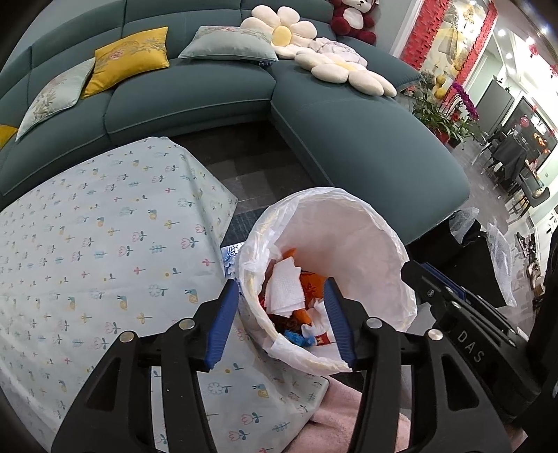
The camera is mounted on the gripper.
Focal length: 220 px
Point to a cloth-covered tabletop.
Answer:
(104, 243)
How far is the spot at (186, 315) from me, looking through this camera?
Answer:
approximately 220 mm
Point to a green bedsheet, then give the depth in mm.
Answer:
The camera can't see the green bedsheet from here.
Check whether the distance from the camera to the spot at (192, 139) exceeds 780 mm. Return a boolean.
Answer:
true
